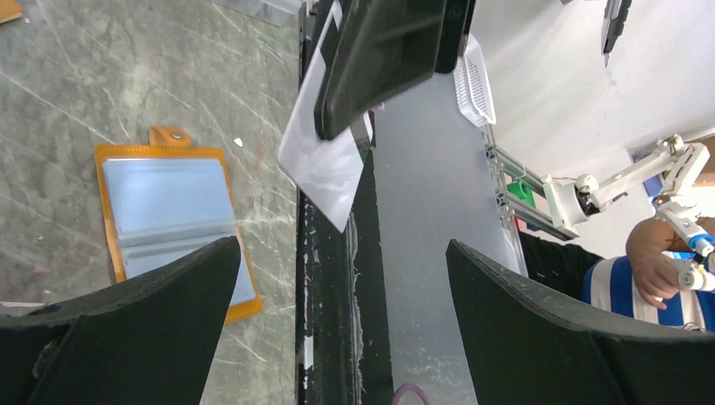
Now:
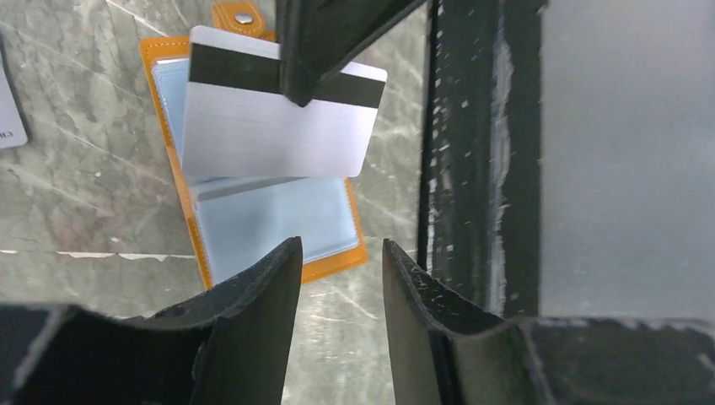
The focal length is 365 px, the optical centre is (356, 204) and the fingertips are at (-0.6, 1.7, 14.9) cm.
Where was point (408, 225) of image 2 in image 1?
[289, 287]
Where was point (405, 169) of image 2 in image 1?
[285, 245]
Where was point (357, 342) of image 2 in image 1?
[251, 382]
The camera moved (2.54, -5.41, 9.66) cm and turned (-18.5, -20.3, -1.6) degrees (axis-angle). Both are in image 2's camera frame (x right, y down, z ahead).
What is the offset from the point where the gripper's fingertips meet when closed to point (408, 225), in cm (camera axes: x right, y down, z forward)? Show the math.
Match in image 1: (289, 287)
Lens distortion: small
Corrected for the turn = (289, 287) rotated by (18.5, 20.3, 1.6) degrees = (420, 166)
Parallax in y = 166 - 225 = -59 px
Pixels from centre = 166 - 204 = -38 px
Depth = (focal length * move down - pixels from centre * move ahead) / parallax = (365 * (-5.41) - (-38) * 9.66) / (-59) = (-1974.65 - (-367.08)) / (-59) = -1607.57 / (-59) = 27.2 cm
Right of the camera = (x - centre x) * depth / focal length = (408 - 356) * 27.2 / 365 = 3.9 cm
Down from the camera = (y - centre y) * depth / focal length = (225 - 204) * 27.2 / 365 = 1.6 cm
Offset = (right, down, depth) - fingertips = (3.9, 1.6, 27.2) - (-0.6, 1.7, 14.9) = (4.5, -0.1, 12.3) cm
Between the fingers? no
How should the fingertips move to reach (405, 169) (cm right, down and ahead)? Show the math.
Match in image 1: (285, 245)
Lens distortion: small
Corrected for the turn = (285, 245) rotated by (18.5, 20.3, 1.6) degrees = (417, 124)
Parallax in y = 124 - 169 = -45 px
Pixels from centre = 124 - 204 = -80 px
Depth = (focal length * move down - pixels from centre * move ahead) / parallax = (365 * (-5.41) - (-80) * 9.66) / (-45) = (-1974.65 - (-772.8)) / (-45) = -1201.85 / (-45) = 26.7 cm
Right of the camera = (x - centre x) * depth / focal length = (405 - 356) * 26.7 / 365 = 3.6 cm
Down from the camera = (y - centre y) * depth / focal length = (169 - 204) * 26.7 / 365 = -2.6 cm
Offset = (right, down, depth) - fingertips = (3.6, -2.6, 26.7) - (-0.6, 1.7, 14.9) = (4.2, -4.3, 11.8) cm
Between the fingers? no
